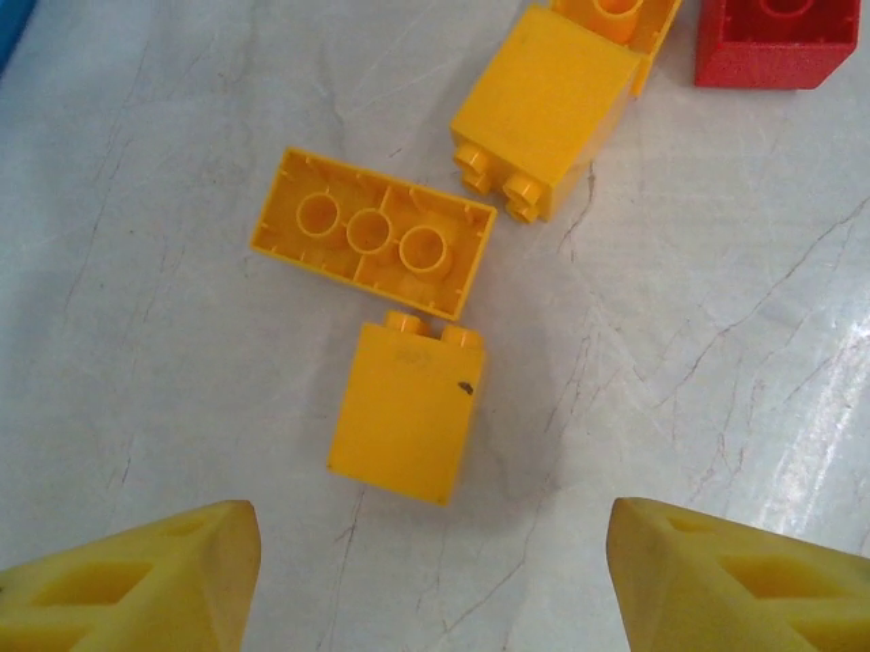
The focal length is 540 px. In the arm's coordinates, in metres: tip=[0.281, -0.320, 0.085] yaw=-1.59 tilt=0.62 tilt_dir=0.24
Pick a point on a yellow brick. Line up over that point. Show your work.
Yellow brick: pixel (548, 101)
Going straight down, the gripper lands at: (456, 496)
Offset right in the image ≈ 0.024 m
Offset up in the image ≈ 0.095 m
Image right, in the arm's axes = (cos(yaw), sin(yaw)) = (cos(-1.59), sin(-1.59)) = (-0.019, -1.000)
Image up, in the arm's axes = (-sin(yaw), cos(yaw)) = (1.000, -0.019)
Move = offset right × image right + offset up × image up = 0.024 × (-0.019, -1.000) + 0.095 × (1.000, -0.019) = (0.095, -0.026) m
New position = tip + move = (0.281, -0.320) + (0.095, -0.026) = (0.376, -0.346) m
Distance to move = √(0.095² + (-0.026)²) = 0.098 m
Already lined up (within 0.02 m)? 0.098 ≥ 0.02, so no
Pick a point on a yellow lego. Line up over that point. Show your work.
Yellow lego: pixel (412, 394)
Going straight down, the gripper lands at: (456, 496)
Offset right in the image ≈ -0.010 m
Offset up in the image ≈ 0.024 m
Image right, in the arm's axes = (cos(yaw), sin(yaw)) = (cos(-1.59), sin(-1.59)) = (-0.019, -1.000)
Image up, in the arm's axes = (-sin(yaw), cos(yaw)) = (1.000, -0.019)
Move = offset right × image right + offset up × image up = -0.010 × (-0.019, -1.000) + 0.024 × (1.000, -0.019) = (0.024, 0.010) m
New position = tip + move = (0.281, -0.320) + (0.024, 0.010) = (0.305, -0.310) m
Distance to move = √(0.024² + 0.010²) = 0.026 m
Already lined up (within 0.02 m)? 0.026 ≥ 0.02, so no
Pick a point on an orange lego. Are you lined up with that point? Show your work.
Orange lego: pixel (632, 23)
Going straight down, the gripper lands at: (456, 496)
Offset right in the image ≈ 0.048 m
Offset up in the image ≈ 0.122 m
Image right, in the arm's axes = (cos(yaw), sin(yaw)) = (cos(-1.59), sin(-1.59)) = (-0.019, -1.000)
Image up, in the arm's axes = (-sin(yaw), cos(yaw)) = (1.000, -0.019)
Move = offset right × image right + offset up × image up = 0.048 × (-0.019, -1.000) + 0.122 × (1.000, -0.019) = (0.121, -0.050) m
New position = tip + move = (0.281, -0.320) + (0.121, -0.050) = (0.402, -0.370) m
Distance to move = √(0.121² + (-0.050)²) = 0.131 m
Lined up (within 0.02 m)? 0.131 ≥ 0.02, so no
